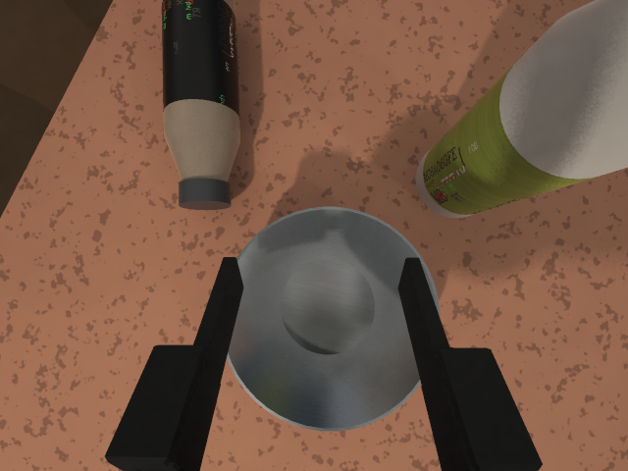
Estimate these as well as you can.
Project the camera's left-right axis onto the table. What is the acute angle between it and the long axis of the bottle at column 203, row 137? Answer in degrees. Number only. 87
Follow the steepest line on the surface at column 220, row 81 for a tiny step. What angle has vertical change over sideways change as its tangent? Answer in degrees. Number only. 47
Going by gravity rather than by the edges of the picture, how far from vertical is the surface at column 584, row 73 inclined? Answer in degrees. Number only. 22
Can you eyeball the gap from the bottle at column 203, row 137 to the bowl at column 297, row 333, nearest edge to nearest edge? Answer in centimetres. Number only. 3.0
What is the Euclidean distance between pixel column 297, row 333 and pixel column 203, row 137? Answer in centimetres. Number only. 13.1
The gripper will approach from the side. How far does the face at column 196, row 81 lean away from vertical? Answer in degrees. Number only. 77
